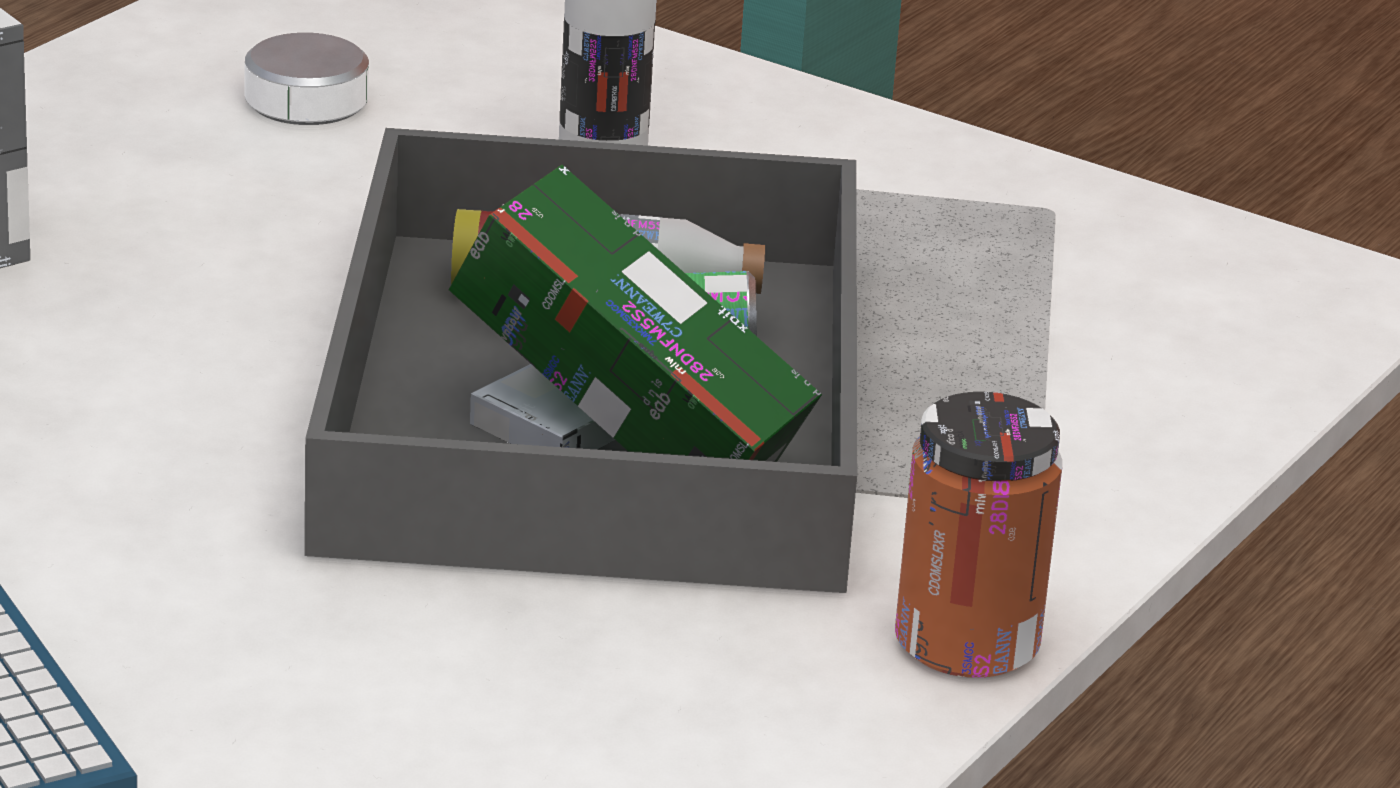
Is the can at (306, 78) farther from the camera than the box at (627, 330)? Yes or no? yes
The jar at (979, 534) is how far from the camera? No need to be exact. approximately 6 feet
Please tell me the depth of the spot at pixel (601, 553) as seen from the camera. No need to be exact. approximately 7 feet
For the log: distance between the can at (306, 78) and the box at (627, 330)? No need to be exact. approximately 2 feet
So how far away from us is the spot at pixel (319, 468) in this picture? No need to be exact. approximately 7 feet
